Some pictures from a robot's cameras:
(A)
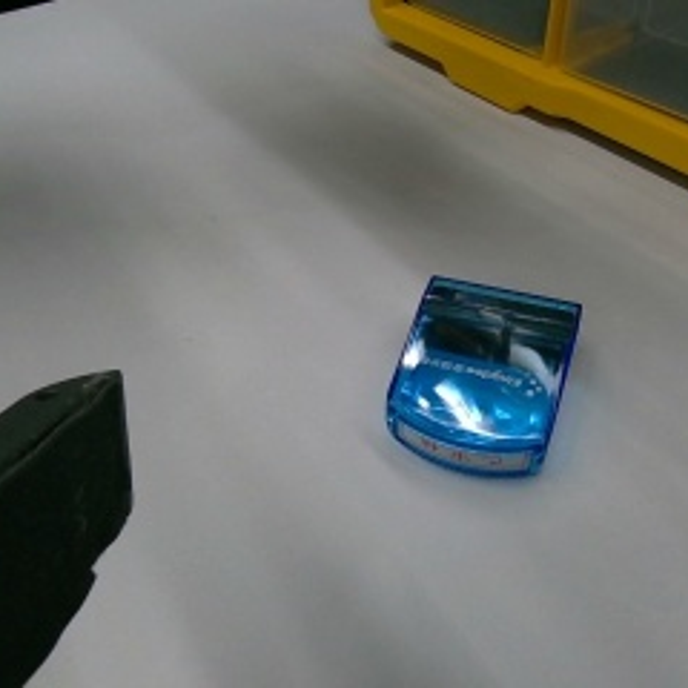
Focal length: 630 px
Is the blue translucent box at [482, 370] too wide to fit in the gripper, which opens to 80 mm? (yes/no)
No
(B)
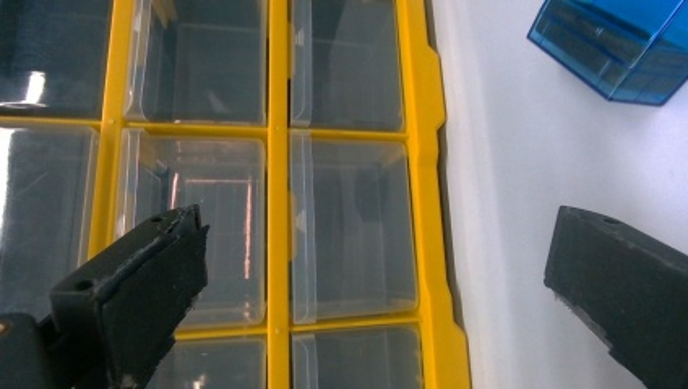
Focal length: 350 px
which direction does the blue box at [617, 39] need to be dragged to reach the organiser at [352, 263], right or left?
left
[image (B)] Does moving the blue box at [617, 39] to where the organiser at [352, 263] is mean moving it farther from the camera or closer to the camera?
farther
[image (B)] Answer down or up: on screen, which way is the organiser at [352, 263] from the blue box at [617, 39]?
down
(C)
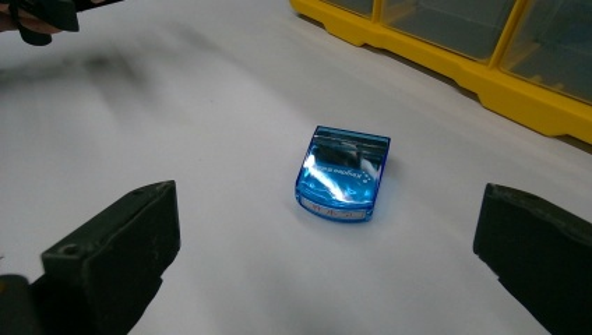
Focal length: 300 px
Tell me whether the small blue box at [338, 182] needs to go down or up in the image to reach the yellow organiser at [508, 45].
up
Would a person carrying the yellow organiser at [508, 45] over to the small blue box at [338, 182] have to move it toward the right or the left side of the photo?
left
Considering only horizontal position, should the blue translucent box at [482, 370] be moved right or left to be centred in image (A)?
left
